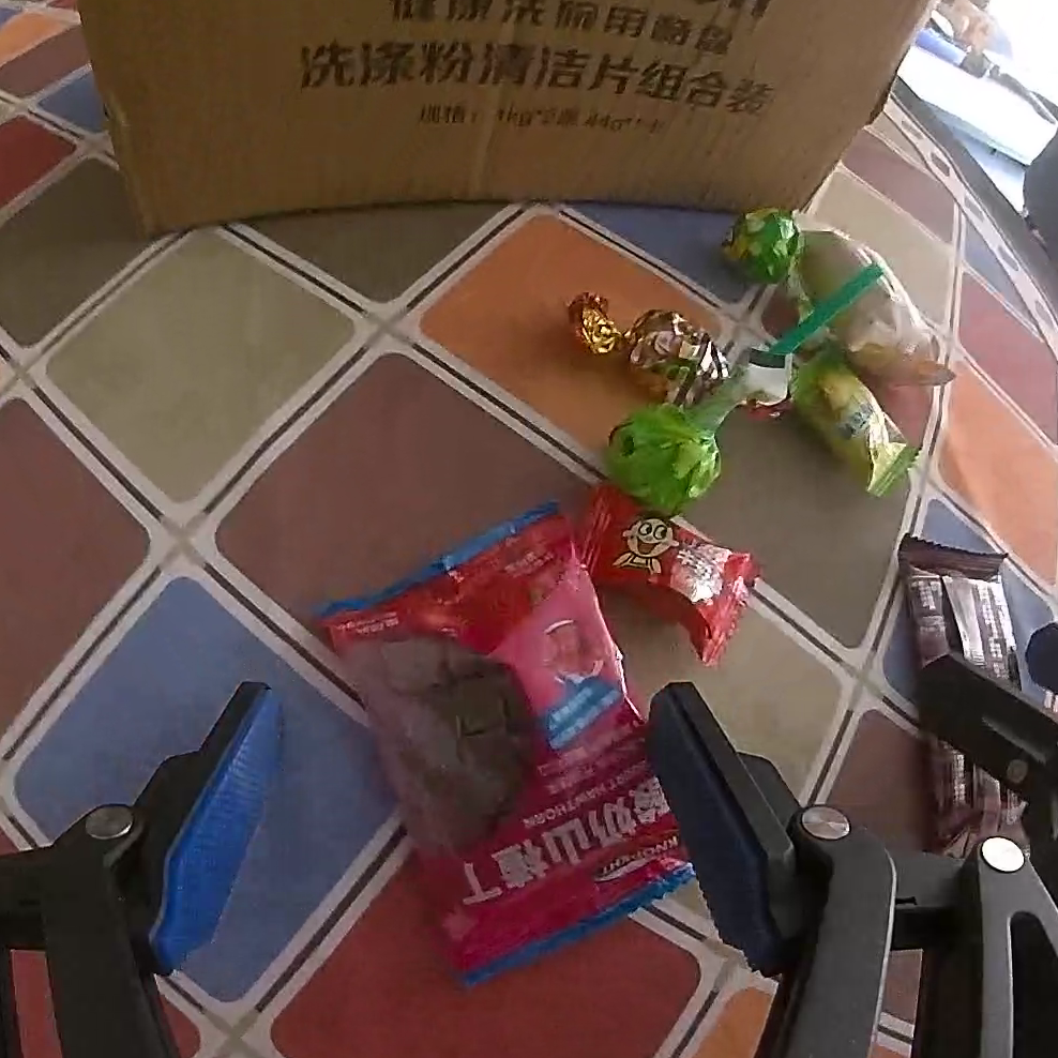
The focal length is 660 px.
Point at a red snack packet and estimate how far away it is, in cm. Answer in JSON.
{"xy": [482, 667], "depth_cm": 11.9}
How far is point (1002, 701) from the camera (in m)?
0.100
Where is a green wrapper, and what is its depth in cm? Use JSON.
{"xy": [761, 242], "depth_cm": 17.2}
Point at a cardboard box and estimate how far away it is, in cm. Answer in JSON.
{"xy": [339, 0], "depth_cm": 11.2}
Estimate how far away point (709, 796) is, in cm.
8.3
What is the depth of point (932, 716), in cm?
11.8
